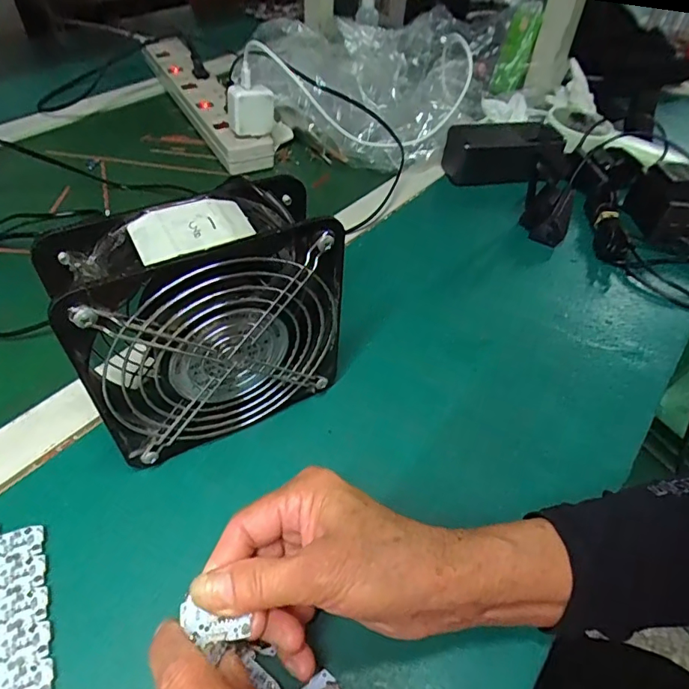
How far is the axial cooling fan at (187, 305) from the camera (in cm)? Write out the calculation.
Edge pixels: (49, 323), (343, 236)
Real size ≈ 18.4 cm
Size in pixels = √((343 - 49)² + (323 - 236)²) = 307 px
Focal length ≈ 490 px
Depth = focal length × real size / size in pixels = 490 × 18.4 / 307 = 29.4 cm
